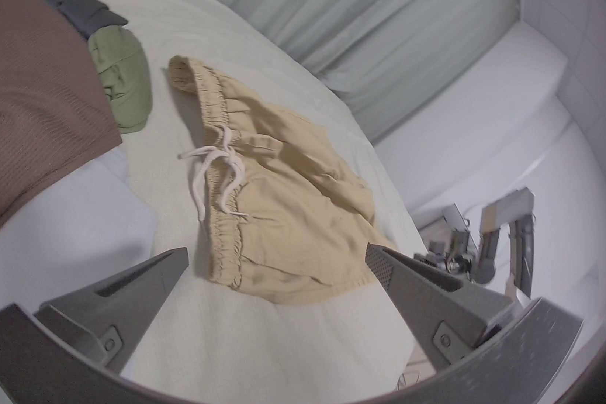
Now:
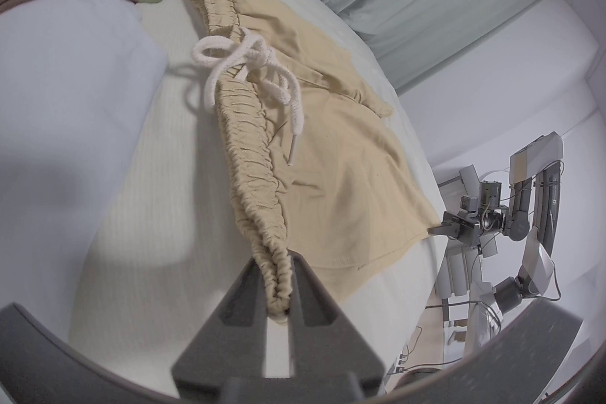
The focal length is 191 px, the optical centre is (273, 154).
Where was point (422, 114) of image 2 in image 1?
[400, 160]
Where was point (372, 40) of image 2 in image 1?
[349, 96]
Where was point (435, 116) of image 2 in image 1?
[413, 161]
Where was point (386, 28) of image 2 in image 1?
[361, 85]
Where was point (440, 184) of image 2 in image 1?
[422, 227]
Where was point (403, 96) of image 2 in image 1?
[380, 146]
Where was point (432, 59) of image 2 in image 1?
[405, 108]
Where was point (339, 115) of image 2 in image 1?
[310, 223]
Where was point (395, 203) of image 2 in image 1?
[367, 285]
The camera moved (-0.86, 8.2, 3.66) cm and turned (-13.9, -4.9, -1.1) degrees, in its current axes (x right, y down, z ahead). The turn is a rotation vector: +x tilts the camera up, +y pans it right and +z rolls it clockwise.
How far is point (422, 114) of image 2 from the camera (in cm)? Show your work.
Match in image 1: (400, 160)
Lens distortion: too large to triangulate
Depth ≈ 166.5 cm
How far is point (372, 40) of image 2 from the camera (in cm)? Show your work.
Match in image 1: (349, 96)
Lens distortion: too large to triangulate
Depth ≈ 129.1 cm
